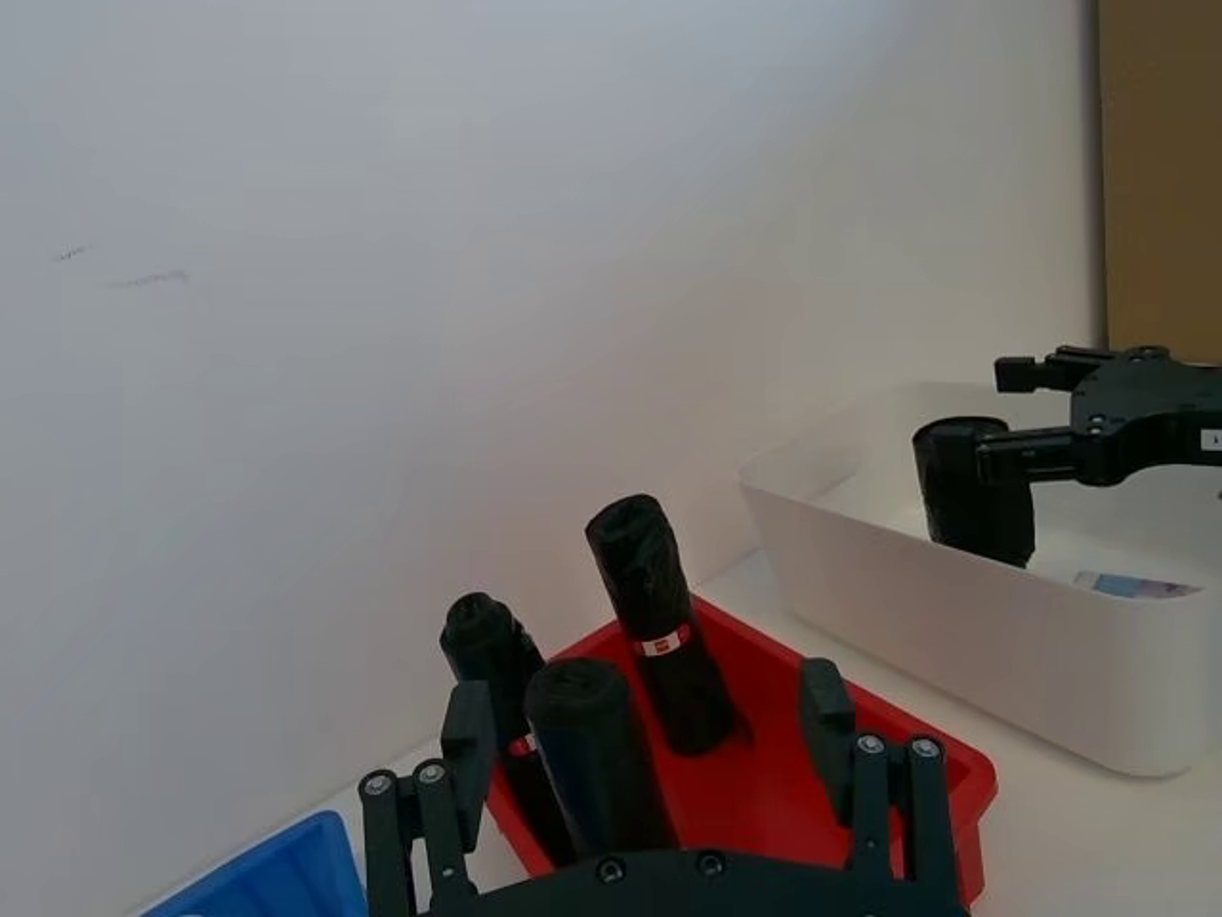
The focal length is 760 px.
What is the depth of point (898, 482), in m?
0.62
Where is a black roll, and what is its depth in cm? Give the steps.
Location: (589, 751)
Edge pixels: (546, 773), (645, 744)
Span in the image = sqrt((645 - 546)^2 + (773 - 744)^2) = 103 px
Real span: about 3.9 cm
Depth = focal length * real span / span in the image = 760 * 3.9 / 103 = 28.8 cm
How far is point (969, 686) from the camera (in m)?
0.41
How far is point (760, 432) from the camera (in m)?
0.64
